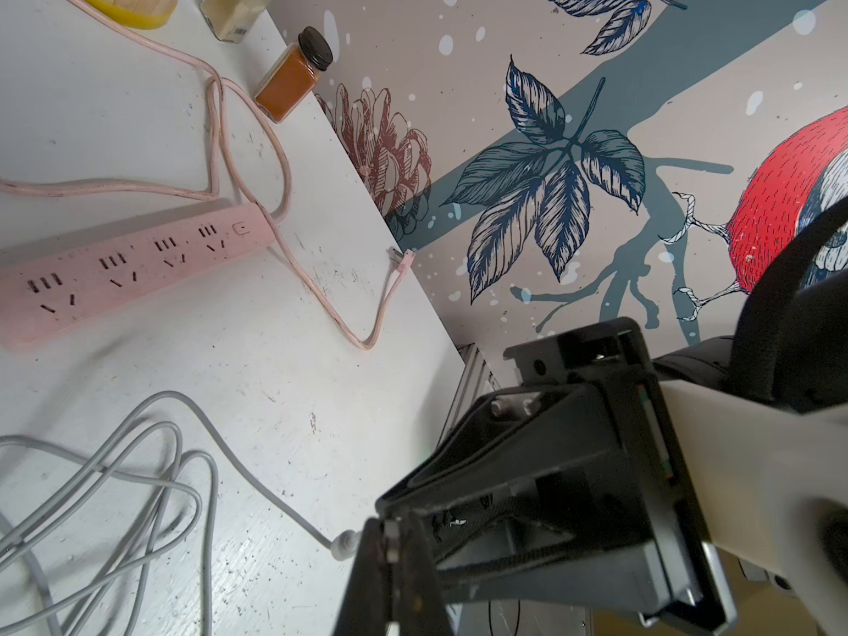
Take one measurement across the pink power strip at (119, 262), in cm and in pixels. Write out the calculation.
Physical size ≈ 4.5 cm
Opposite edges: (112, 238), (132, 300)
Size in the image = √((132 - 112)² + (300 - 238)²) = 65 px
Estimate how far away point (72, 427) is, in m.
0.240
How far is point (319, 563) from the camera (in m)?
0.344
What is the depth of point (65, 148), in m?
0.288
